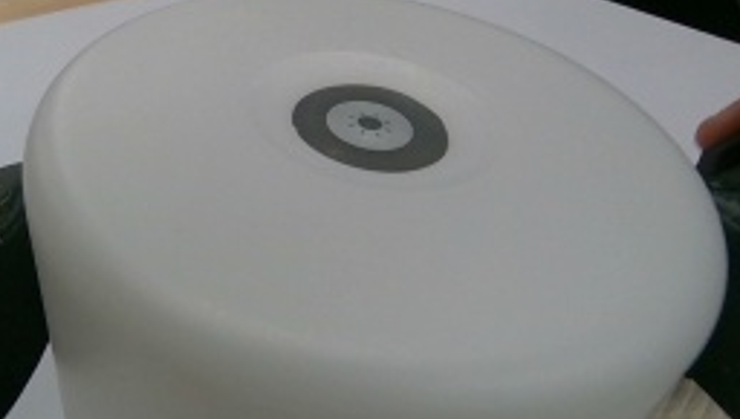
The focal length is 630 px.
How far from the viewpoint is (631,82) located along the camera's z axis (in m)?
0.398

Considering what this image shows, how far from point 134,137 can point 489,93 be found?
0.043 m

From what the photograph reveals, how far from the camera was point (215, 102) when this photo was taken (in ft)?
0.229

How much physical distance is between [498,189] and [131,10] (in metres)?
0.370

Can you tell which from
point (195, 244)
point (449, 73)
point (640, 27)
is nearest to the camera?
point (195, 244)

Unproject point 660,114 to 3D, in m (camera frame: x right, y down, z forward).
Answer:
(0.159, -0.054, 0.373)

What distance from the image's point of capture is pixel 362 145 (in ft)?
0.223

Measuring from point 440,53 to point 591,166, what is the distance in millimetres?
25

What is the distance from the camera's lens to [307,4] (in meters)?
0.092

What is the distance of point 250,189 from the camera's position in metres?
0.060

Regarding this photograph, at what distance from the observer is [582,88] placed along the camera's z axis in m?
0.084

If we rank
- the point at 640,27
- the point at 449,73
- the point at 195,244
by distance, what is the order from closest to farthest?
1. the point at 195,244
2. the point at 449,73
3. the point at 640,27

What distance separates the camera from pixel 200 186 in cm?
5.9

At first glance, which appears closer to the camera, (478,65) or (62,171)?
(62,171)

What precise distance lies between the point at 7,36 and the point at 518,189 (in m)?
0.353

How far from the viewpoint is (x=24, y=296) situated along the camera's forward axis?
7.7cm

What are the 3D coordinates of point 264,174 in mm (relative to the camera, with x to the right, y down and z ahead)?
(-11, -3, 62)

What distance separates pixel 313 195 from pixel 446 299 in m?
0.016

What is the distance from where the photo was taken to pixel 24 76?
29.6 cm

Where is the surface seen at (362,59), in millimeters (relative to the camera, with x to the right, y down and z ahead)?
(-1, -20, 82)

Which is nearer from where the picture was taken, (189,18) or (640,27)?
(189,18)

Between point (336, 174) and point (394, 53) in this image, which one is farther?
point (394, 53)
